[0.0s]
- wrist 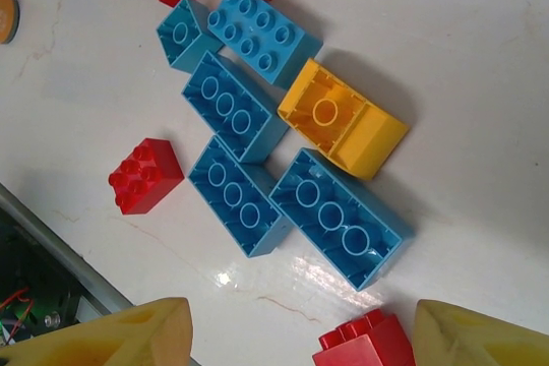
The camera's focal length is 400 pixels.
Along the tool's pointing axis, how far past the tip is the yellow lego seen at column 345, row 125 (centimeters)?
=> About 11.2 cm.
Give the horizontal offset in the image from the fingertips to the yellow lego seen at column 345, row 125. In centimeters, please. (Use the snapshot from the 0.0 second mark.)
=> 2.0 cm right.
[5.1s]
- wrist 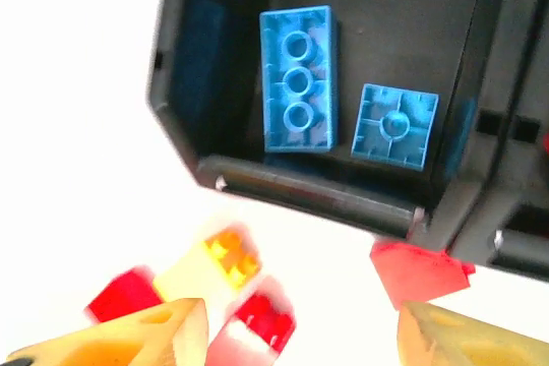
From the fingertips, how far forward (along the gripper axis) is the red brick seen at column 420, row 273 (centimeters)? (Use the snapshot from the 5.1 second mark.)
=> About 8.0 cm.
